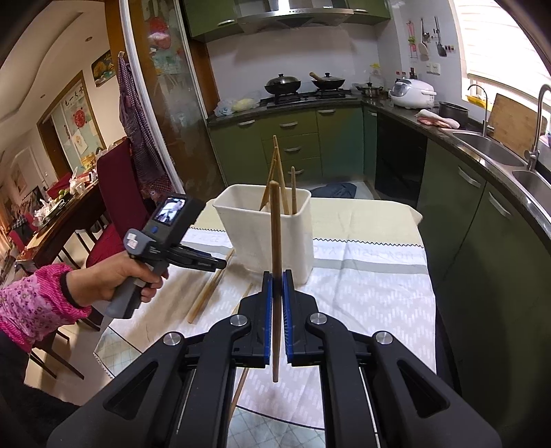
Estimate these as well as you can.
How much extra distance from the camera does the white holder located at (241, 227) have compared with the chopstick located at (276, 262)? Round it.
7 inches.
Give me the range from the camera to the spot at pixel (323, 50). Round it.
59 inches.
Estimate how far the white holder located at (241, 227) lies from the chopstick located at (276, 262) in the physical scene. Round it.
8 inches.
